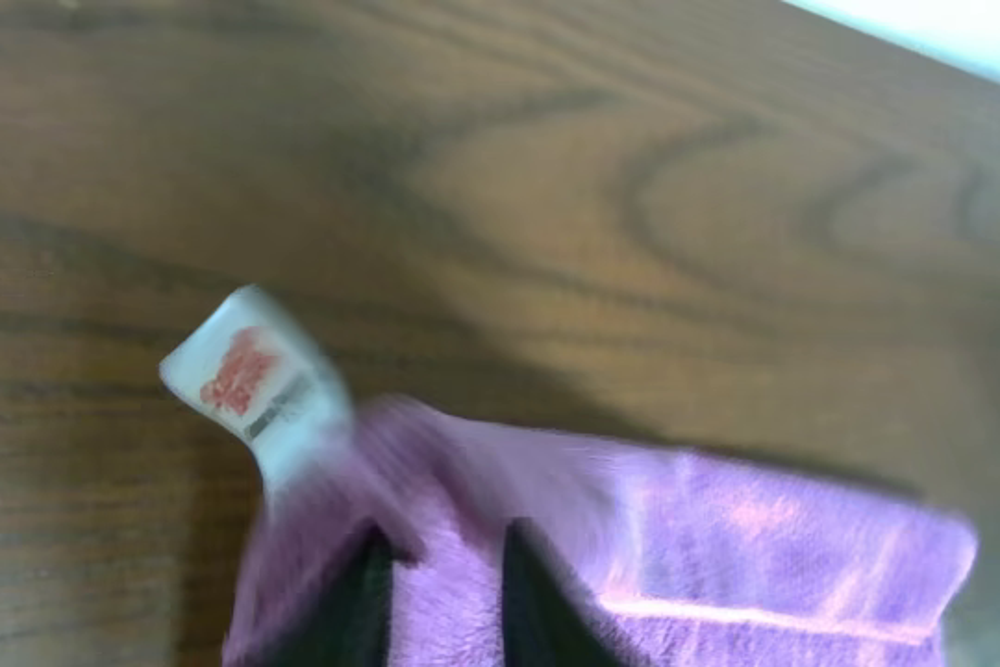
> Check whether the width of the white tag located at [249, 371] is under 5.7 centimetres. (Y/N)
Y
> Give the 3D distance separating the purple cloth located at [747, 564] and the white tag located at [249, 371]. Give it in cm. Digits only.
17.8
